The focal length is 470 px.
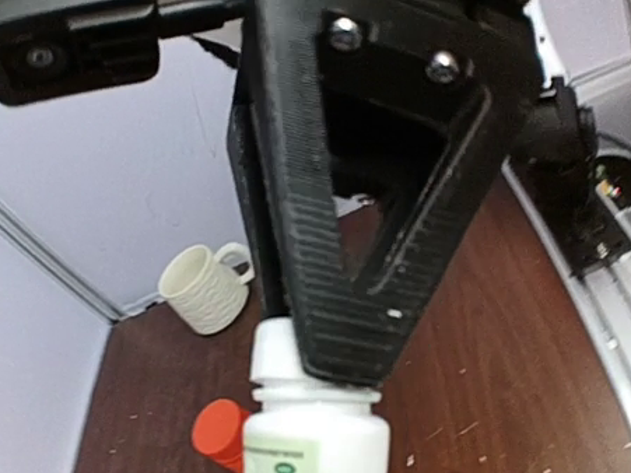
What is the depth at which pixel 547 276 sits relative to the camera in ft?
1.376

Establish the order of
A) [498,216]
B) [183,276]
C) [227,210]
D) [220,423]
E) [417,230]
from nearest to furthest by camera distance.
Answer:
1. [417,230]
2. [220,423]
3. [498,216]
4. [183,276]
5. [227,210]

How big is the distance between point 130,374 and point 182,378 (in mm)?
127

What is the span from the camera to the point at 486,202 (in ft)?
1.745

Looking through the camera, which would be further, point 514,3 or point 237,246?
point 237,246

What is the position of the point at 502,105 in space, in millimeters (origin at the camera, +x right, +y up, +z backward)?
(38, 27, -89)

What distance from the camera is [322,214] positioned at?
79 millimetres

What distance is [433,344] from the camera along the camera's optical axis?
440 millimetres

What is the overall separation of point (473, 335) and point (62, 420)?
0.634m

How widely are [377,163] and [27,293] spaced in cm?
77.2

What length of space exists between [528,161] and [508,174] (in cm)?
12.7

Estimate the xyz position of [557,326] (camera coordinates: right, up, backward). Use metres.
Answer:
(0.218, -0.078, -0.380)

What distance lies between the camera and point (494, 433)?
346mm

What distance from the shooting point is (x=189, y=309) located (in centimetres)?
59.6

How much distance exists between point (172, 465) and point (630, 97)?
2.442 ft

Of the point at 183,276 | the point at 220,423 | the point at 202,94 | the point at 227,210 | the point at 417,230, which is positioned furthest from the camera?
the point at 227,210

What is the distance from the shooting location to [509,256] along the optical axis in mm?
461

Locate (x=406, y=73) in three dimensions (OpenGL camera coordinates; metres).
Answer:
(0.018, 0.033, -0.089)

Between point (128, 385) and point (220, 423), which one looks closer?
point (220, 423)

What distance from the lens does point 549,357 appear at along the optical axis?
364 millimetres

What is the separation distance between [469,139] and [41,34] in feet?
0.325

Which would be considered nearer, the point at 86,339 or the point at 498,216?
the point at 498,216

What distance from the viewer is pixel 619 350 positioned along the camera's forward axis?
33.1 cm
